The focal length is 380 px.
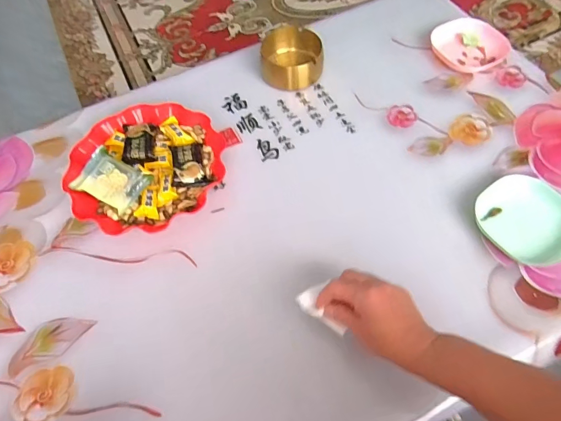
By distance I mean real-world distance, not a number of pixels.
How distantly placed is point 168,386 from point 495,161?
58.8 cm

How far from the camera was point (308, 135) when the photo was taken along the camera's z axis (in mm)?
641

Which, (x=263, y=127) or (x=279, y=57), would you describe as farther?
(x=279, y=57)

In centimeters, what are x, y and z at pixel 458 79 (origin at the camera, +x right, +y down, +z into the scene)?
(31.8, -23.5, 67.9)

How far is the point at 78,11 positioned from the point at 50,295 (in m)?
1.428

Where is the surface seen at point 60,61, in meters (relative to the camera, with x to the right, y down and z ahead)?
(-0.796, -0.538, 1.375)

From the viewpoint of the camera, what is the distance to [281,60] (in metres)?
0.729

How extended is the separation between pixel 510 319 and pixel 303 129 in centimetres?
40.8

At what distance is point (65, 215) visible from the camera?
0.578m

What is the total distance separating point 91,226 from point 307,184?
13.07 inches

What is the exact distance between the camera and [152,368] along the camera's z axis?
1.676ft

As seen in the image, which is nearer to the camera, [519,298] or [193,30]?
[519,298]

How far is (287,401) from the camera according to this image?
538 mm

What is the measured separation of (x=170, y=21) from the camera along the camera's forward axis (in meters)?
1.484

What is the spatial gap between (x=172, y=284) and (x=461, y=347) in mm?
378

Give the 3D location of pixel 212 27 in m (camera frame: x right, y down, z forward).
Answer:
(-0.259, -0.702, 1.458)

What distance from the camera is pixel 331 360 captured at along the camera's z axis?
54.6 centimetres

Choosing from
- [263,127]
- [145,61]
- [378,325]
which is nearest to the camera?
[378,325]

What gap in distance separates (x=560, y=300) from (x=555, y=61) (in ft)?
4.096

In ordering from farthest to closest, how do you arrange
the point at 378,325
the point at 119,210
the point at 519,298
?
1. the point at 119,210
2. the point at 519,298
3. the point at 378,325

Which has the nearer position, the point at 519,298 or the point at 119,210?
the point at 519,298

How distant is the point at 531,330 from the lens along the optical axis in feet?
1.560

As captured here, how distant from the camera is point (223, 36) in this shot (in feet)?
4.734
